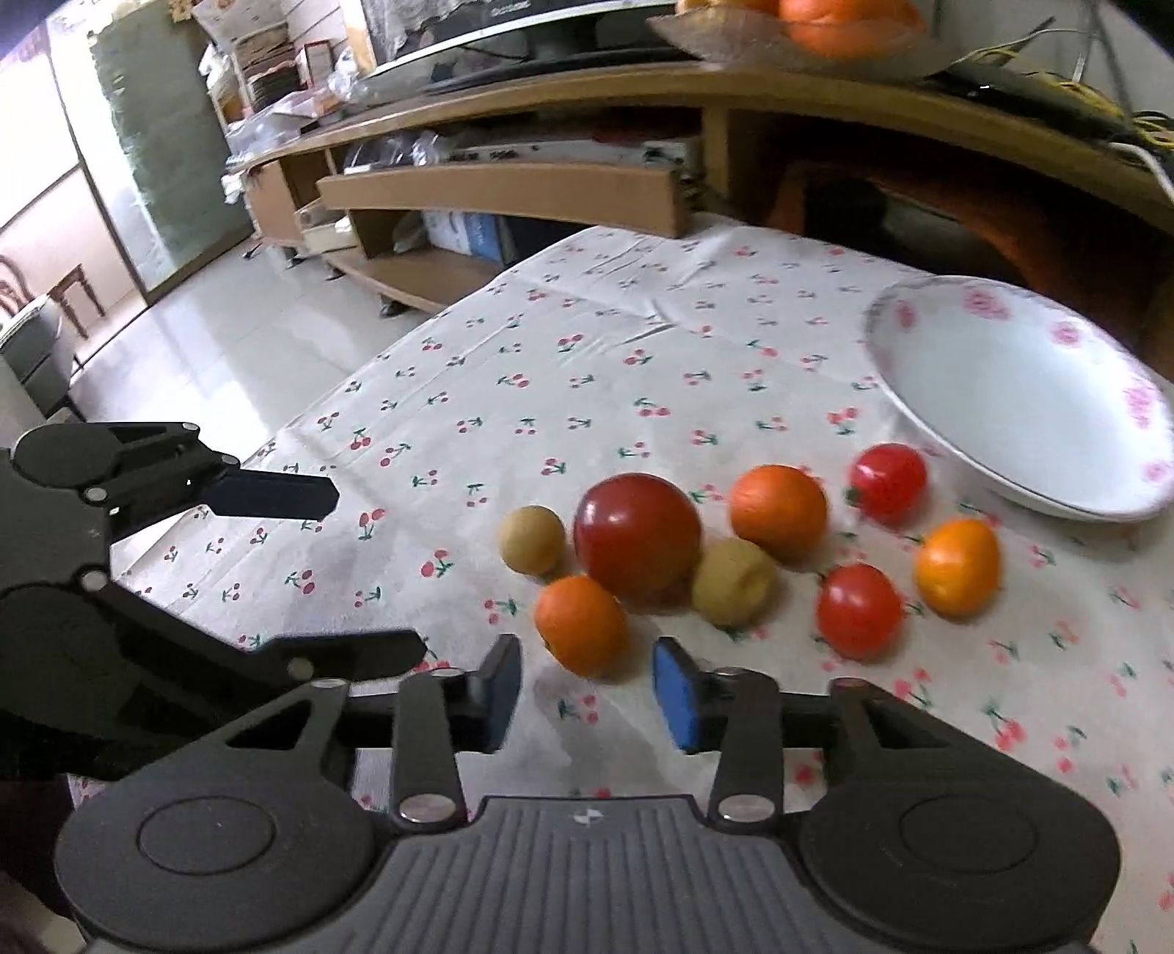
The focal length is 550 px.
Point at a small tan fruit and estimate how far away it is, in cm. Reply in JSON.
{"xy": [734, 582], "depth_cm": 16.7}
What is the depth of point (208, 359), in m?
1.185
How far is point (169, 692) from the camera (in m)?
0.091
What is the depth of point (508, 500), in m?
0.233
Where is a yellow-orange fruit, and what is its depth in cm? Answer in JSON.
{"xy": [958, 566], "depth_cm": 14.7}
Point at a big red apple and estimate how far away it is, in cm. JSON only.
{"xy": [637, 540], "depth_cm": 16.8}
